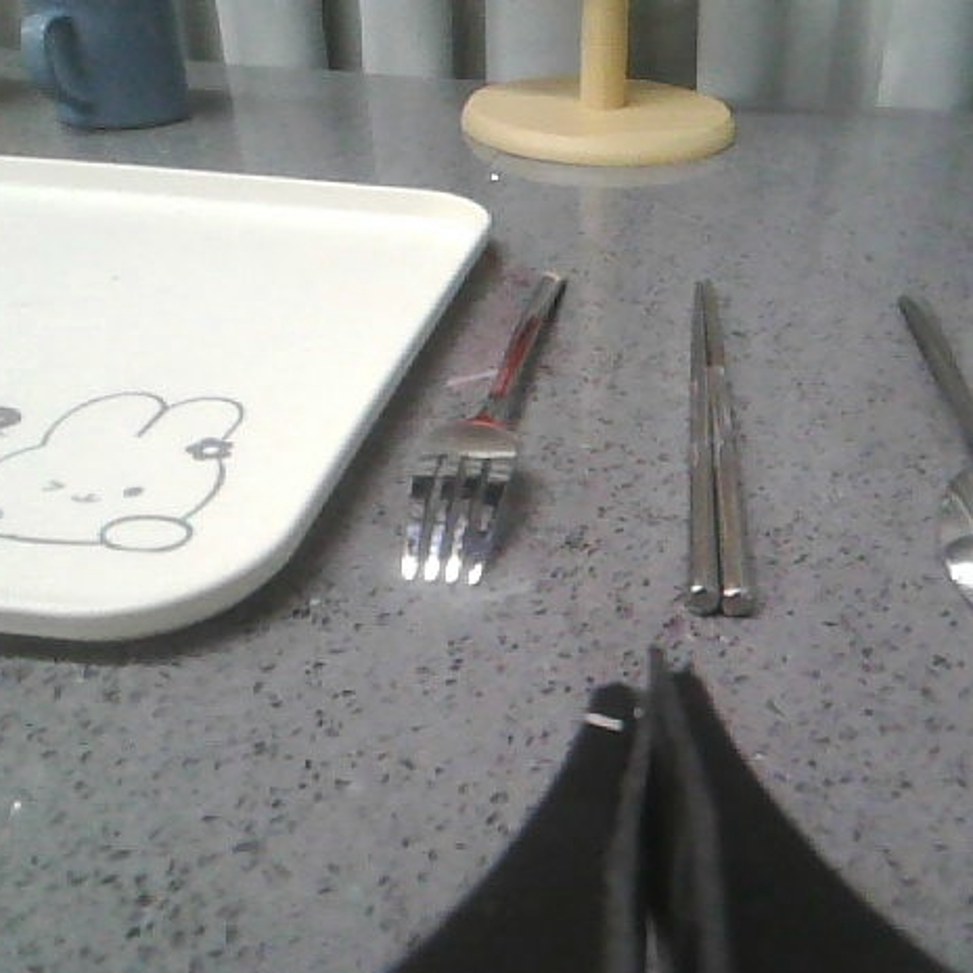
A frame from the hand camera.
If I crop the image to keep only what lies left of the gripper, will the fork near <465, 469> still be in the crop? yes
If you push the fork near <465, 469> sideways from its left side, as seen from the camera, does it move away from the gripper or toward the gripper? toward the gripper
